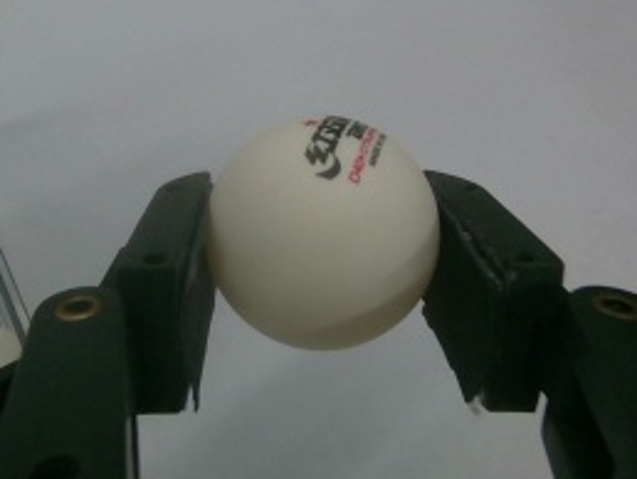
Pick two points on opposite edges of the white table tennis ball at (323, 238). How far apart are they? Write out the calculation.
True size: about 3.2 cm
Opposite edges: (323, 119), (323, 346)
Apparent size = 346 - 119 = 227 px
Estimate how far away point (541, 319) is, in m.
0.063
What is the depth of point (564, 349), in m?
0.061
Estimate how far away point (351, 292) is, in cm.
6.9
